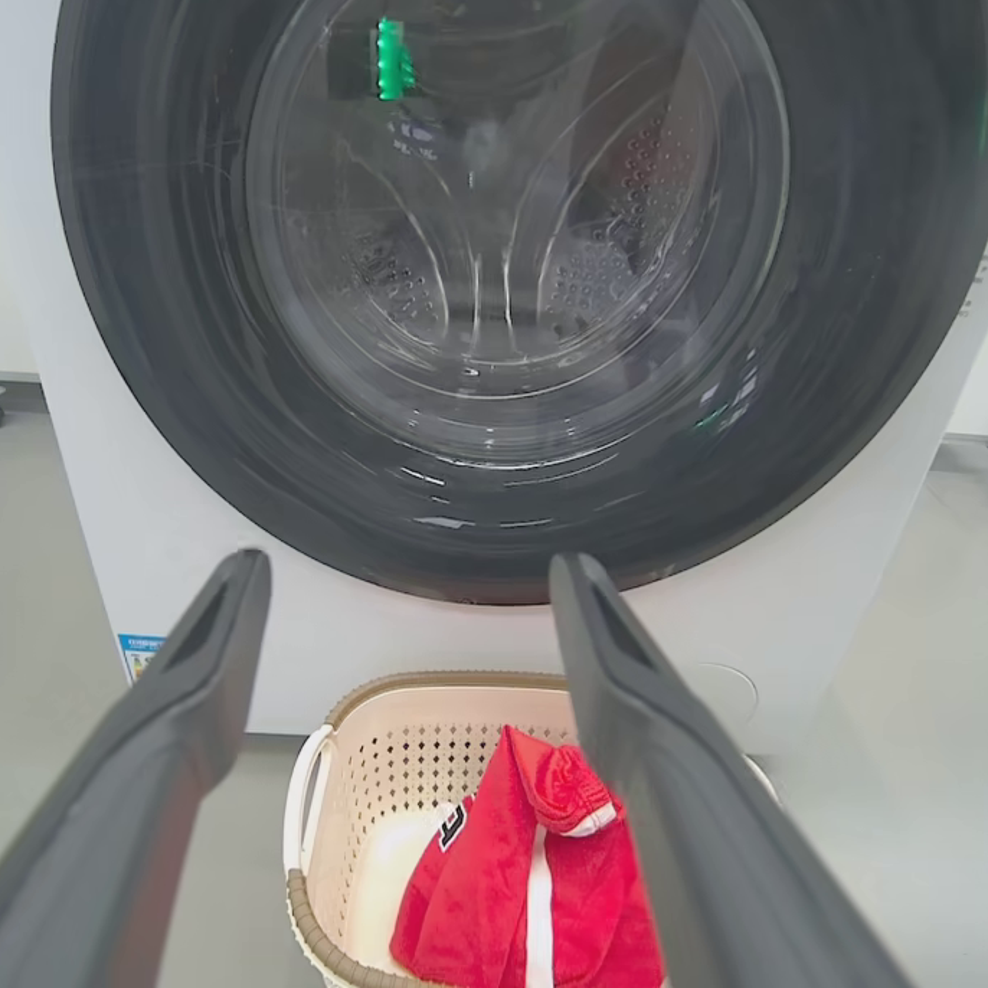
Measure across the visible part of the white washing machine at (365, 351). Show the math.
True size ≈ 57.2 cm
Edge pixels: (36, 351), (972, 351)
Size in pixels = 972 - 36 = 936 px
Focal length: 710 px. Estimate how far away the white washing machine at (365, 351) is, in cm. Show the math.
Distance = focal length * true size / size in pixels = 710 * 57.2 / 936 = 43.4 cm
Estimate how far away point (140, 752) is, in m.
0.069
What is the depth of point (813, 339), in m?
0.375
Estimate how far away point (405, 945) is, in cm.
47.0
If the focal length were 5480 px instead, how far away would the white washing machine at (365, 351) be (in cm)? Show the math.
Distance = focal length * true size / size in pixels = 5480 * 57.2 / 936 = 334.9 cm
